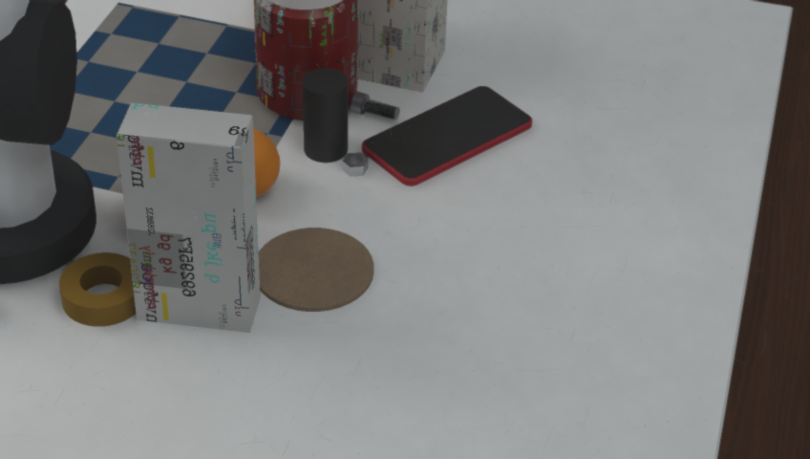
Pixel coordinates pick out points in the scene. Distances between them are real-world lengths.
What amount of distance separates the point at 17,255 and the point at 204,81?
11.74 inches

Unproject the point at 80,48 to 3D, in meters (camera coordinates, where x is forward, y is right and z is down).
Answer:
(1.487, -0.299, -0.167)

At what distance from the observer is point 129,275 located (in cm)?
122.5

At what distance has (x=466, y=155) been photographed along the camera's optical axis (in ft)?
4.493

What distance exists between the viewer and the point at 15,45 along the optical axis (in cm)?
113.6

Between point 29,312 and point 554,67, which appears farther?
point 554,67

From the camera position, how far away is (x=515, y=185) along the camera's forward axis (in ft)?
4.431

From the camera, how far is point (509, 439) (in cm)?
113.4

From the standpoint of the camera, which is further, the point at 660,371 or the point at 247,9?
the point at 247,9

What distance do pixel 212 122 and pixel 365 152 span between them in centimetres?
27.8

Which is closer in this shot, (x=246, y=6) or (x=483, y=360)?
(x=483, y=360)

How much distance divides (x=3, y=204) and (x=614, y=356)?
0.475 metres

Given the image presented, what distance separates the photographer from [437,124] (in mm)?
1399

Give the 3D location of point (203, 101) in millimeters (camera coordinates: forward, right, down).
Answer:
(1428, -178, -113)

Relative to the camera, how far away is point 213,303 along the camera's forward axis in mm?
1193

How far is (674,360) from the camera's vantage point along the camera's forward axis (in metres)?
1.198

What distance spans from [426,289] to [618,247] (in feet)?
0.538

